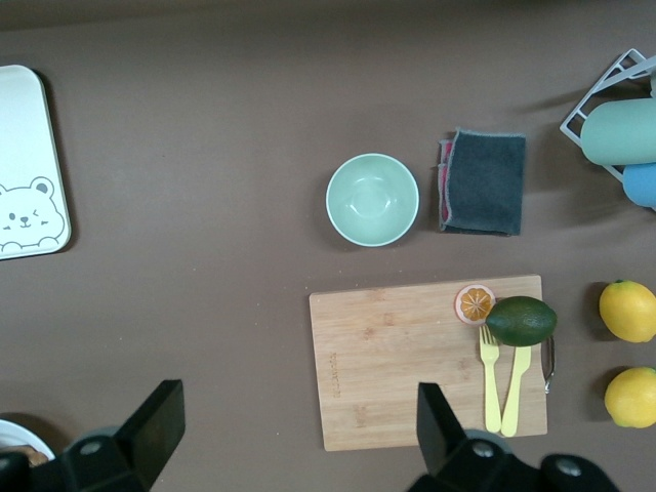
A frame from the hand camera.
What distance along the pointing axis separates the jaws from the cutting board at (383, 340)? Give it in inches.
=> I'd say 15.6 in.
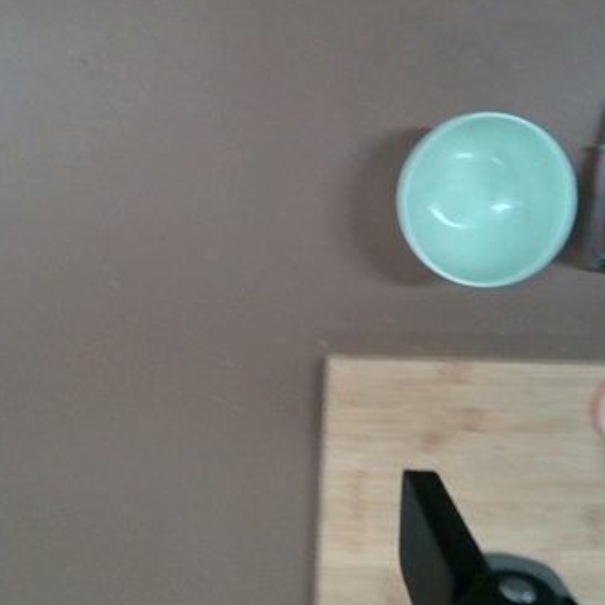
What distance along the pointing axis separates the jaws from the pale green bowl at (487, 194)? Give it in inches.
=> I'd say 14.4 in.
